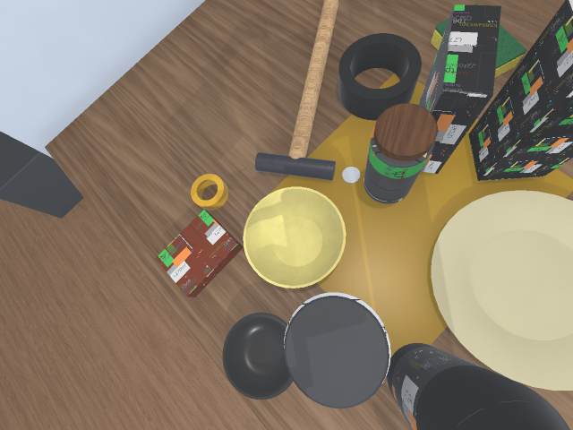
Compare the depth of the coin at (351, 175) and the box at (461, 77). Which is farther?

The coin.

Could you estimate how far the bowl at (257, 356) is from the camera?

0.379 m.

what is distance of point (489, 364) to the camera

0.327 m.

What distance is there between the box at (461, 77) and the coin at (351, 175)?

0.184 m.

